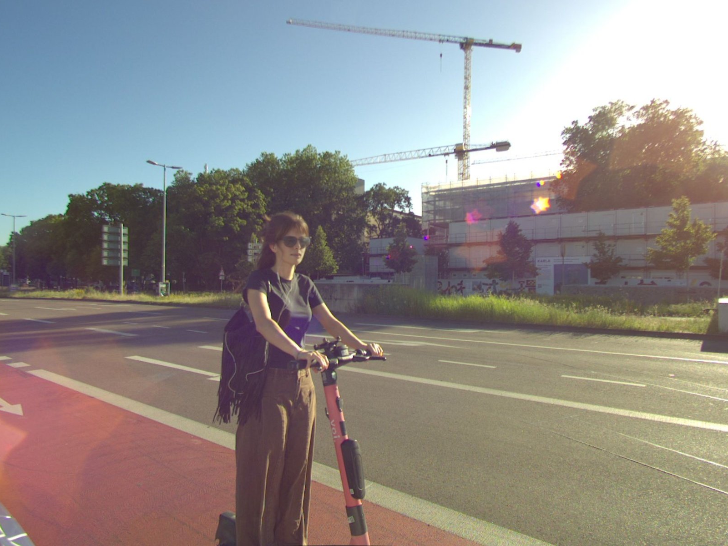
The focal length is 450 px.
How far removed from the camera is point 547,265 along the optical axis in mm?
46653

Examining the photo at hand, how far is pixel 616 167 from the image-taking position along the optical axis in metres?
51.6

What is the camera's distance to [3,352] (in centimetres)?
915

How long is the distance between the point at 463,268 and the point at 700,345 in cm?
4479

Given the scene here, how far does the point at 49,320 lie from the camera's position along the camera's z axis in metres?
17.2

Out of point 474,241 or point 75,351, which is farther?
point 474,241

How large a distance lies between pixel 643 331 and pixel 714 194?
4670cm

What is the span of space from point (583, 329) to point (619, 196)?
147 ft

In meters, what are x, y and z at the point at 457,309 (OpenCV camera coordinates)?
(2.83, 1.08, 14.05)

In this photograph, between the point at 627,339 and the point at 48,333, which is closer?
the point at 627,339

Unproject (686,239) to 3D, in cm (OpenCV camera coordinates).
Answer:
(1695, -175, 2484)

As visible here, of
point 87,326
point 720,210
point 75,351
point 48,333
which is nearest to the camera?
point 75,351

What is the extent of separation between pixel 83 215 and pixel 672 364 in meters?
89.1

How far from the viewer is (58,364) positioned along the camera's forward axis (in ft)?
25.6

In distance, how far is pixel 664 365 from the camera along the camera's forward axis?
7.40 meters

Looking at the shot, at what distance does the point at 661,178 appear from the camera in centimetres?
5171

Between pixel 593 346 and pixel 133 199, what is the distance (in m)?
79.0

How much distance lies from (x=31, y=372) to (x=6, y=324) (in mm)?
10829

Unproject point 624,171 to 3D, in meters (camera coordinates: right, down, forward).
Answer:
(27.95, -10.65, 50.47)

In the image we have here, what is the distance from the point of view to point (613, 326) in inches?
456

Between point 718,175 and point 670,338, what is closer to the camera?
point 670,338

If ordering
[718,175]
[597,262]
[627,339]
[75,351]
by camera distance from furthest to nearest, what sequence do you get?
[718,175]
[597,262]
[627,339]
[75,351]

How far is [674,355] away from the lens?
814 cm
